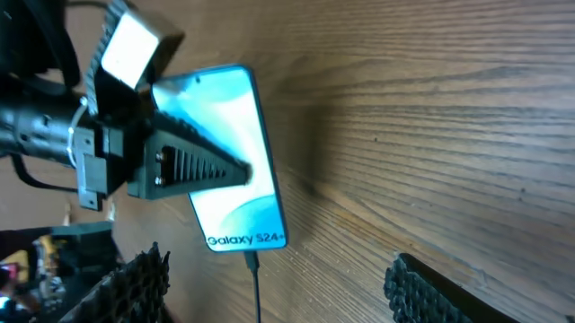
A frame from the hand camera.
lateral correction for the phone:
left
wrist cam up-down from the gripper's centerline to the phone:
1 in up
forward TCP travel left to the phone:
5 in
